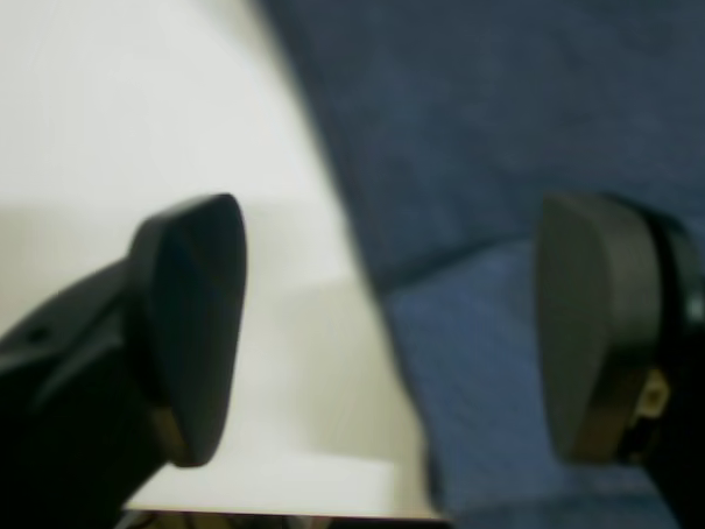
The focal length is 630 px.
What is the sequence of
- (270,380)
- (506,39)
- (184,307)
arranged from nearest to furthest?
(184,307) → (506,39) → (270,380)

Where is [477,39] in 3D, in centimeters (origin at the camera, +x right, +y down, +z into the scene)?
(3.4, -6.0, 16.9)

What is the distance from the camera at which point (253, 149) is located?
205 millimetres

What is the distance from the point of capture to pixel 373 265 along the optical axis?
19.6cm

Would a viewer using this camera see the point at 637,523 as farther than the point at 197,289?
Yes

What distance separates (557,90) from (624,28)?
2.2cm

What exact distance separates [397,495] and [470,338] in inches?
2.72

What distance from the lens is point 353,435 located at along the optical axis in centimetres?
21.4

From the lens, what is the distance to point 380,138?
0.606 ft

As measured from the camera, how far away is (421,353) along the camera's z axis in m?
0.181

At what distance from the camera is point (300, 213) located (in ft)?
0.667

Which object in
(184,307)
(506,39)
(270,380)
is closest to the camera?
(184,307)

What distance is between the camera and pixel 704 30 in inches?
5.85

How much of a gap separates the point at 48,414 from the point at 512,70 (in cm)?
14.0

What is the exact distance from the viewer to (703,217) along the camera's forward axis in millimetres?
157

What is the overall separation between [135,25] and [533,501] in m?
0.194

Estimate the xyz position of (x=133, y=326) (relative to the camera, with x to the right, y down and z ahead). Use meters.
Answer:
(-0.027, 0.008, 0.082)

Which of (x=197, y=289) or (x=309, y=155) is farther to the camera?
(x=309, y=155)

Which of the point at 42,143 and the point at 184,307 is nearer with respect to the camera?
the point at 184,307

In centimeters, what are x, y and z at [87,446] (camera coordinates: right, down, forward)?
(-3.1, 2.2, 7.9)

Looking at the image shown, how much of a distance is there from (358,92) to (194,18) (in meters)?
0.060

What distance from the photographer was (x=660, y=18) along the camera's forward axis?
15.2cm

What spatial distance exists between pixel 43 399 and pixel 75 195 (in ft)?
0.599
